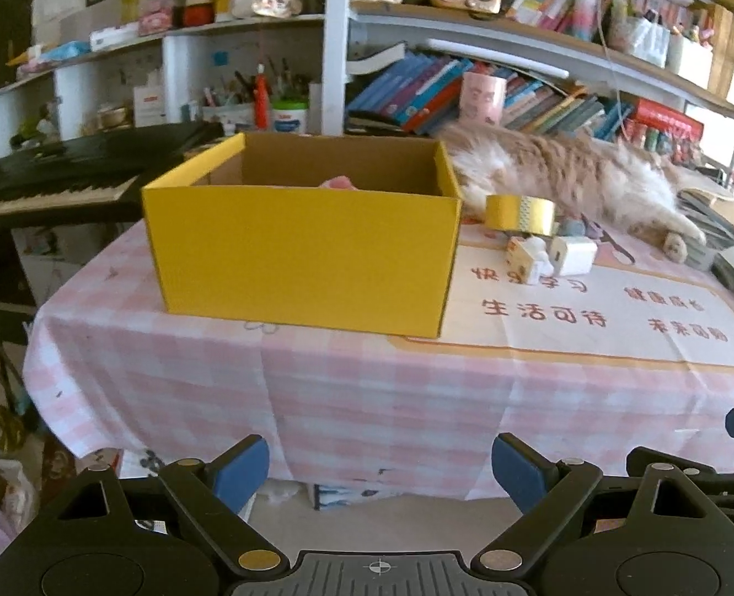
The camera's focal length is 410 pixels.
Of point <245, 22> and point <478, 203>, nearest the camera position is point <478, 203>.
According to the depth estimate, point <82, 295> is 352 millimetres from the camera.
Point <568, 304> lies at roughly 379 millimetres from the camera.
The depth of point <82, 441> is 419 millimetres.
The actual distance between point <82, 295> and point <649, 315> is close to 604 millimetres.
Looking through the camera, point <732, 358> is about 321 millimetres away.
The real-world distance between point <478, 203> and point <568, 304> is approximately 214 millimetres.
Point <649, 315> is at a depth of 378 millimetres.
